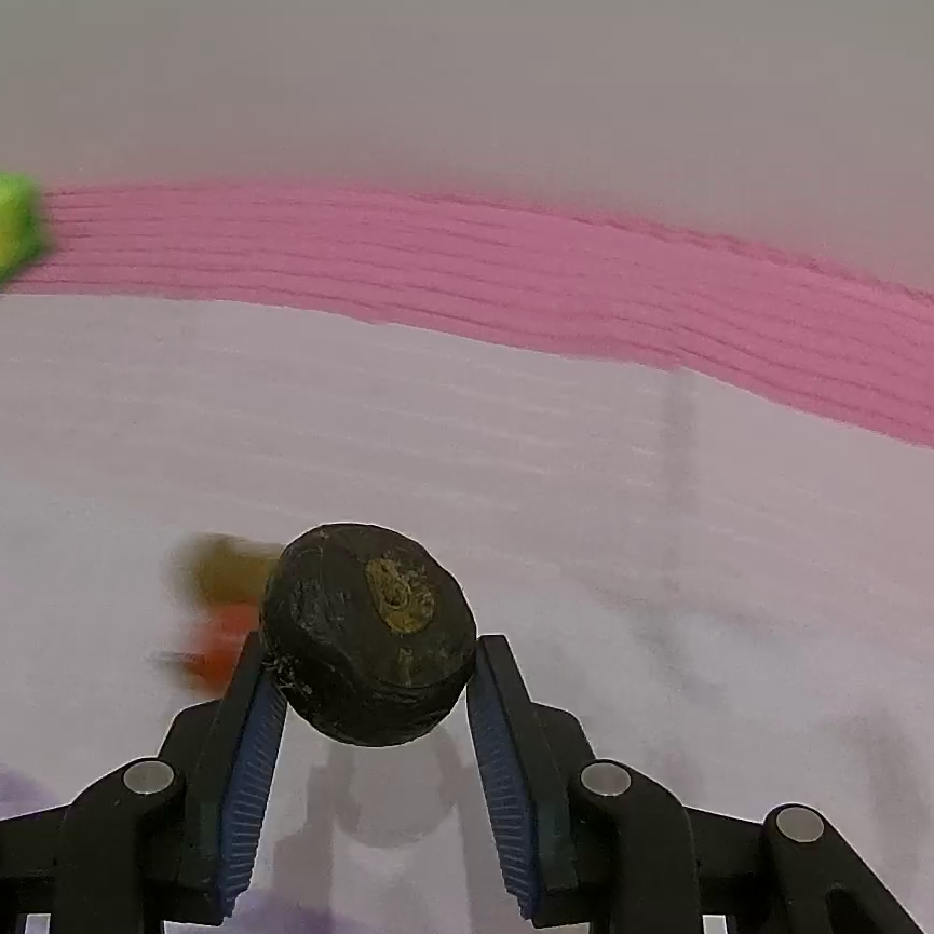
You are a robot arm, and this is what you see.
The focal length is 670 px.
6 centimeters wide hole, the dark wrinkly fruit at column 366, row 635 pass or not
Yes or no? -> Yes.
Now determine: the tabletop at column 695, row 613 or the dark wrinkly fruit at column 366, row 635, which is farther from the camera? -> The tabletop.
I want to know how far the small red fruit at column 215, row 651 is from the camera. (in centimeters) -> Approx. 17.6 centimeters.
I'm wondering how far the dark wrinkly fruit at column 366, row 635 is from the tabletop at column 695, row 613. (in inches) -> Approx. 5.6 inches.
